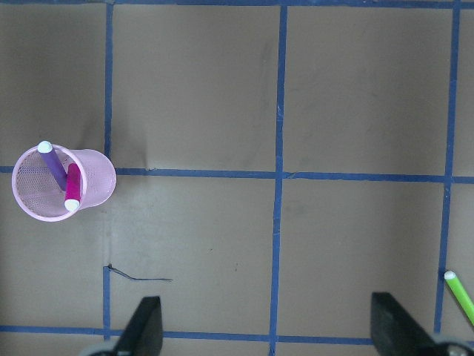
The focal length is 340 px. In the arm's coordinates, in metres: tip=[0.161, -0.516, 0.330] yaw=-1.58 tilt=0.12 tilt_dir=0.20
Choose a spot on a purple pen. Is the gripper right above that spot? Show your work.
Purple pen: at (52, 165)
Spot straight below the gripper: (253, 218)
Gap right in the picture ≈ -0.234 m
Gap up in the picture ≈ 0.080 m
Picture right, in the arm's axes = (cos(yaw), sin(yaw)) = (cos(-1.58), sin(-1.58)) = (-0.009, -1.000)
Picture up, in the arm's axes = (-sin(yaw), cos(yaw)) = (1.000, -0.009)
Move = gap right × picture right + gap up × picture up = -0.234 × (-0.009, -1.000) + 0.080 × (1.000, -0.009) = (0.082, 0.233) m
New position = tip + move = (0.161, -0.516) + (0.082, 0.233) = (0.243, -0.283) m
Length of the move = √(0.082² + 0.233²) = 0.247 m
Lined up (within 0.02 m)? 0.247 ≥ 0.02, so no
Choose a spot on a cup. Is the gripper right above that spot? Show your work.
Cup: at (95, 179)
Spot straight below the gripper: (253, 218)
Gap right in the picture ≈ -0.196 m
Gap up in the picture ≈ 0.062 m
Picture right, in the arm's axes = (cos(yaw), sin(yaw)) = (cos(-1.58), sin(-1.58)) = (-0.009, -1.000)
Picture up, in the arm's axes = (-sin(yaw), cos(yaw)) = (1.000, -0.009)
Move = gap right × picture right + gap up × picture up = -0.196 × (-0.009, -1.000) + 0.062 × (1.000, -0.009) = (0.064, 0.195) m
New position = tip + move = (0.161, -0.516) + (0.064, 0.195) = (0.225, -0.321) m
Length of the move = √(0.064² + 0.195²) = 0.205 m
Lined up (within 0.02 m)? 0.205 ≥ 0.02, so no
